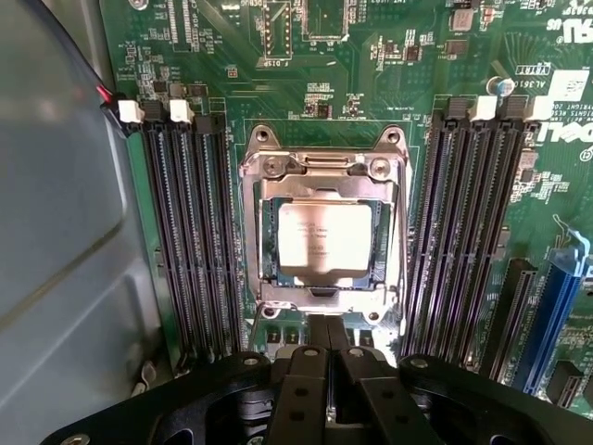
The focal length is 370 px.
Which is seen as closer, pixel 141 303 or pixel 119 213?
pixel 119 213

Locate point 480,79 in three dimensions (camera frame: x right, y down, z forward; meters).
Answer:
(0.073, -0.059, 0.143)

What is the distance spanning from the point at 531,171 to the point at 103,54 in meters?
0.187

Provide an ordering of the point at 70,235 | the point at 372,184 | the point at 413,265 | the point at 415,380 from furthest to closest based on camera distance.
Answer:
the point at 413,265 → the point at 372,184 → the point at 70,235 → the point at 415,380

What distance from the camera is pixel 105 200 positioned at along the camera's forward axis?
6.13 inches

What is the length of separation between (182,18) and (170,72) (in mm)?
21

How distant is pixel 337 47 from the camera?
0.143 m

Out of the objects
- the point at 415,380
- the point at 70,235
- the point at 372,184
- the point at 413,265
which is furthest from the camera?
the point at 413,265

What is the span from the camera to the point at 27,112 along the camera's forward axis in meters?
0.113

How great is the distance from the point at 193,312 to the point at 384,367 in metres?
0.125

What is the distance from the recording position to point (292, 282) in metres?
0.181

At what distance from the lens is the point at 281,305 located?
190 mm

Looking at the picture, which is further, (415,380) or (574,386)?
(574,386)

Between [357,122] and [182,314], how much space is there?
0.136 m

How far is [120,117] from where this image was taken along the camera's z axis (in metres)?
0.141

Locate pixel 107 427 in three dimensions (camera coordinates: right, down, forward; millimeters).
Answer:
(-39, 41, 74)

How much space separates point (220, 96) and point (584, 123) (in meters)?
0.151

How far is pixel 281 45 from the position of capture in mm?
144

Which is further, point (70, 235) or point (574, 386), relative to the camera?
point (574, 386)

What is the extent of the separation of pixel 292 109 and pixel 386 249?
0.255 feet

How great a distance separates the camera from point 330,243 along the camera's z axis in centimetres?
17.0

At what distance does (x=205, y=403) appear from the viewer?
0.088 meters

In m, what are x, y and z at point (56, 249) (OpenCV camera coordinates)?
(-0.085, 0.008, 0.127)
